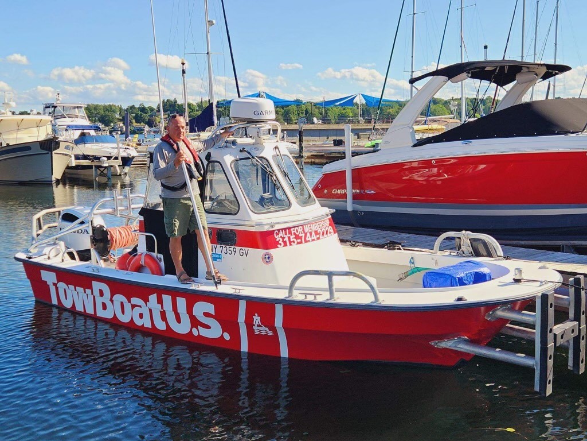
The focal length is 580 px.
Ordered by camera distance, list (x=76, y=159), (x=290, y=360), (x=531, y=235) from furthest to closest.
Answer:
(x=76, y=159)
(x=531, y=235)
(x=290, y=360)

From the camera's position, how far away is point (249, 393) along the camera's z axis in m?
5.92

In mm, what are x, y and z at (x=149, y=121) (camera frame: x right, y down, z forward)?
(-1882, -1291, 7551)

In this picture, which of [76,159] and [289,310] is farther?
[76,159]

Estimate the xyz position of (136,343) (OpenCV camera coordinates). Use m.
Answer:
(-1.95, 1.52, 7.19)

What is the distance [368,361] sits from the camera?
585 centimetres

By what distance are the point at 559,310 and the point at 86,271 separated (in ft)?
20.2

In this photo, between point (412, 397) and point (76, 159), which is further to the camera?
point (76, 159)

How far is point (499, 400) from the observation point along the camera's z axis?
5695mm

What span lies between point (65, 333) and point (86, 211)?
7.59ft

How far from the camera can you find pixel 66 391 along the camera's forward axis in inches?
242

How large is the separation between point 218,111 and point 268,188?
23.6 ft

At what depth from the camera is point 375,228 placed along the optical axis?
11.5 metres

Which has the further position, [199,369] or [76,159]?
[76,159]

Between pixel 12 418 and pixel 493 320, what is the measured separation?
471 cm

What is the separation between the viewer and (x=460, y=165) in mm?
9977

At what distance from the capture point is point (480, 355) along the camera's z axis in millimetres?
5176

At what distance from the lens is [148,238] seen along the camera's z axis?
715 cm

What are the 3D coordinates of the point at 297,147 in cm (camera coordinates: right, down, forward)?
(8, -134, 1067)

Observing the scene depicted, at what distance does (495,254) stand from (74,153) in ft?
104

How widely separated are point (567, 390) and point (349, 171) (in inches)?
246

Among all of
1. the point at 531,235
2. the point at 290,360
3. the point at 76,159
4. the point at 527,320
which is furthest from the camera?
the point at 76,159

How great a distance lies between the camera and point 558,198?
31.2 feet
